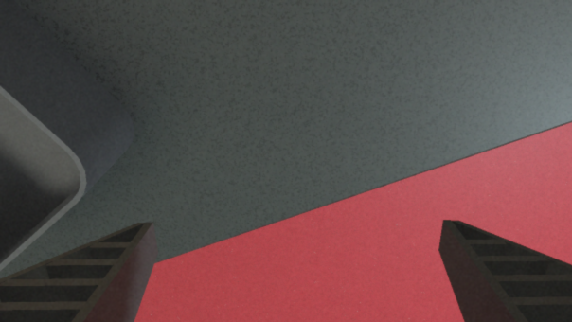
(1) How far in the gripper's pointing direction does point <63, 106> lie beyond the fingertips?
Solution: 10.1 centimetres
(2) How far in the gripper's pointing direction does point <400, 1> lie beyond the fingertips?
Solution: 13.3 centimetres
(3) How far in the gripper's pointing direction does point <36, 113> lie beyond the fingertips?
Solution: 8.5 centimetres
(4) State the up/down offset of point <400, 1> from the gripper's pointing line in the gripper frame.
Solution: Up: 3.3 centimetres
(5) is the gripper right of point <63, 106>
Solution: Yes
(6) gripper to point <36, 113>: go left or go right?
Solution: Left
